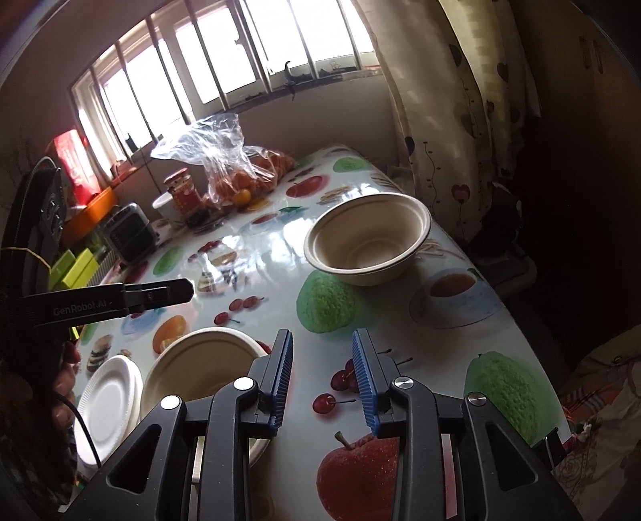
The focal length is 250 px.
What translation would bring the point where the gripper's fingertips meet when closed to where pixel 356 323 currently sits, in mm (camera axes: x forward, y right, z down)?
(93, 33, 11)

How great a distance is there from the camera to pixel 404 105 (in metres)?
0.406

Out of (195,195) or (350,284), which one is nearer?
(350,284)

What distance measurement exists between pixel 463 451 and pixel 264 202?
51.0cm

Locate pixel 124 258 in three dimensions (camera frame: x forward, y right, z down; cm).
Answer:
(46.4, -47.7, -3.4)

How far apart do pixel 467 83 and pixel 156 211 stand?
0.998 m

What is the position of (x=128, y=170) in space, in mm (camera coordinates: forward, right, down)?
(640, -700, -373)

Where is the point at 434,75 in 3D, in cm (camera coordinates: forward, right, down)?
(32.3, 22.0, -37.8)

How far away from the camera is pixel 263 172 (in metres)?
0.507

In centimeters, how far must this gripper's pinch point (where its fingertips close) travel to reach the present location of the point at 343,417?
8.3

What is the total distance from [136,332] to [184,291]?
25.4cm

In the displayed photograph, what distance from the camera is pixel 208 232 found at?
1.546ft

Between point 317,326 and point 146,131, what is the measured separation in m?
0.867

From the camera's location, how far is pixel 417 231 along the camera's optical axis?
0.231 meters

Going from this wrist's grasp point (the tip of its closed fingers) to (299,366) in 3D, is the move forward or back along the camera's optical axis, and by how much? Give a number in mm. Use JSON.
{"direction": "forward", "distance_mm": 79}

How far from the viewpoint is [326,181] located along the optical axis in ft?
1.520

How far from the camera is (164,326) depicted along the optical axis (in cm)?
29.7

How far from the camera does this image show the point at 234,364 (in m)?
0.192

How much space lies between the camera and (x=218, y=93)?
596 mm

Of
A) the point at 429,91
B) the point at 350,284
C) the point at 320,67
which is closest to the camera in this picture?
the point at 350,284

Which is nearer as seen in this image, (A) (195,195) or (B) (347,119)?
(A) (195,195)

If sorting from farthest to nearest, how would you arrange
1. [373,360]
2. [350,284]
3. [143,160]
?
[143,160] → [350,284] → [373,360]

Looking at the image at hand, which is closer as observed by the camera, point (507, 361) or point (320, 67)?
point (507, 361)

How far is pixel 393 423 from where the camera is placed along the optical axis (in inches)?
2.46

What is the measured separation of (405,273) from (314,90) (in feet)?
2.051

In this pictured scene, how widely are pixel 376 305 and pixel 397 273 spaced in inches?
1.42

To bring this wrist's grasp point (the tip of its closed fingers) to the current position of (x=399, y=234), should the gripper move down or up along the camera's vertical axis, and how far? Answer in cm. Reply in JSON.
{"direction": "up", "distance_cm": 7.9}
